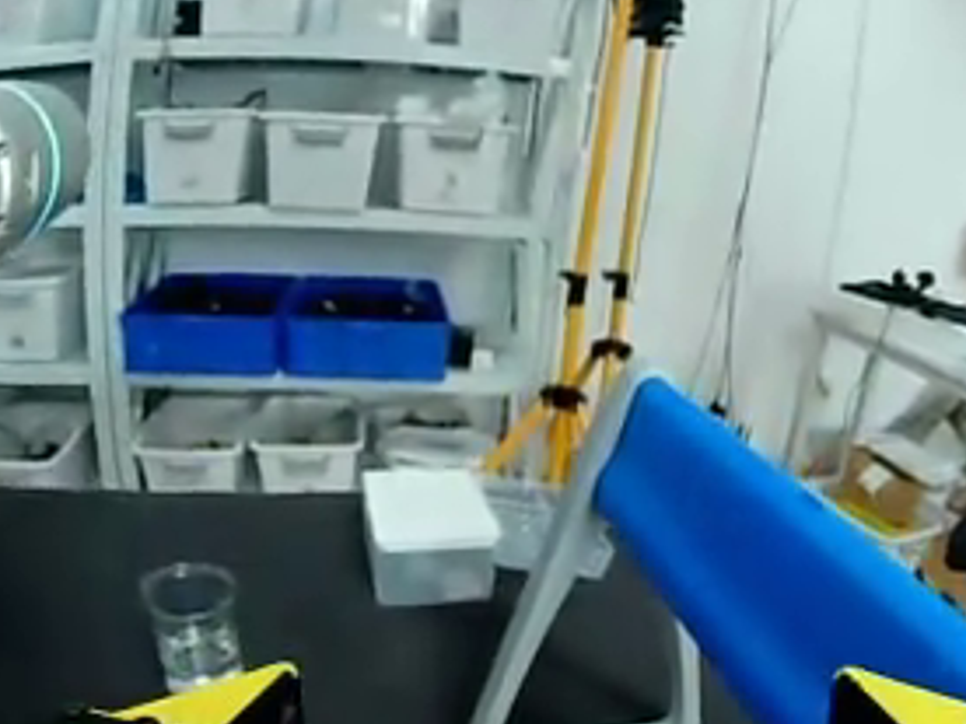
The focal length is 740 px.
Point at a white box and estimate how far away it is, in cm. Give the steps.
Location: (428, 519)
Opposite edges: (369, 538), (495, 538)
Apparent size = 495 - 369 = 126 px
Real size ≈ 10.3 cm
Distance = focal length × real size / apparent size = 740 × 10.3 / 126 = 60.5 cm
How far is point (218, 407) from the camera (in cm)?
205.0
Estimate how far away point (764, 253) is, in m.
2.660
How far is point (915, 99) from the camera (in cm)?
261.9
